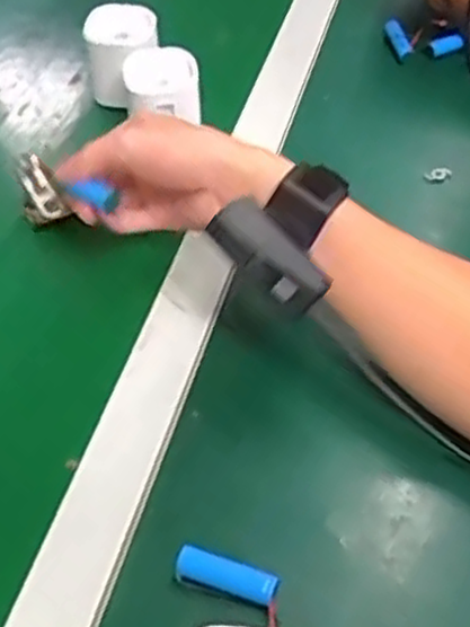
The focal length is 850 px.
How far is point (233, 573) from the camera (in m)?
0.407
